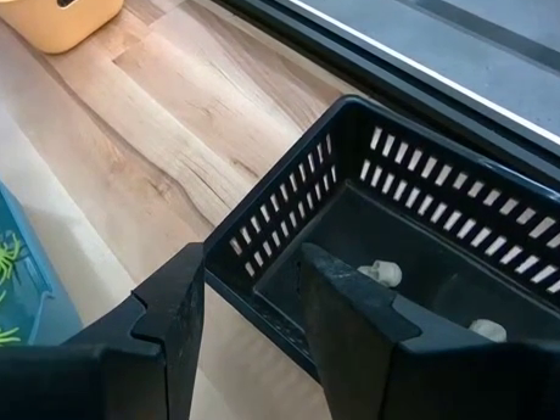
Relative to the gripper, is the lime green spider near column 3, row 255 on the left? Yes
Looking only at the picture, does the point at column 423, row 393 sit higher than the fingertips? No
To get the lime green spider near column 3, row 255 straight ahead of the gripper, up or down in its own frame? down
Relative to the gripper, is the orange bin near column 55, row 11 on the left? Yes
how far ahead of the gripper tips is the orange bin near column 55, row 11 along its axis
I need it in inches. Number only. 9.0
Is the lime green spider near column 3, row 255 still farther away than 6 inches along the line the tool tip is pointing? No
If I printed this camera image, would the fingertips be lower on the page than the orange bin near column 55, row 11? Yes
